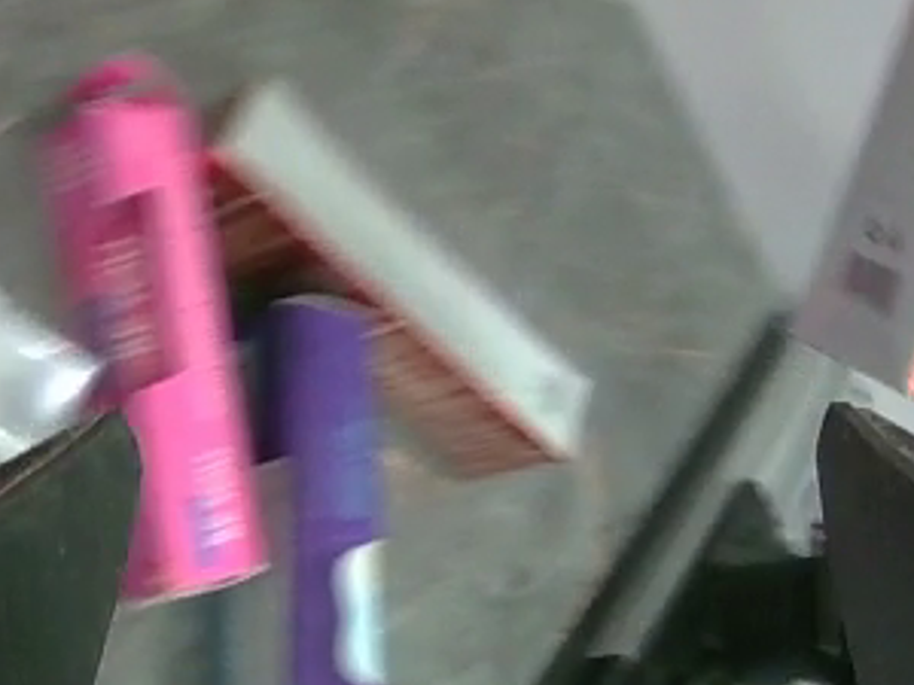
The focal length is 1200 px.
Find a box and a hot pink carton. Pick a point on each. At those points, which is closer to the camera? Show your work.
Box: at (485, 388), depth ≈ 46.7 cm
Hot pink carton: at (126, 159), depth ≈ 38.9 cm
Compare the depths: 38.9 < 46.7
Answer: hot pink carton
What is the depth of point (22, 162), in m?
0.404
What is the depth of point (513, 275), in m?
0.601
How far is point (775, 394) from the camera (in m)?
0.784
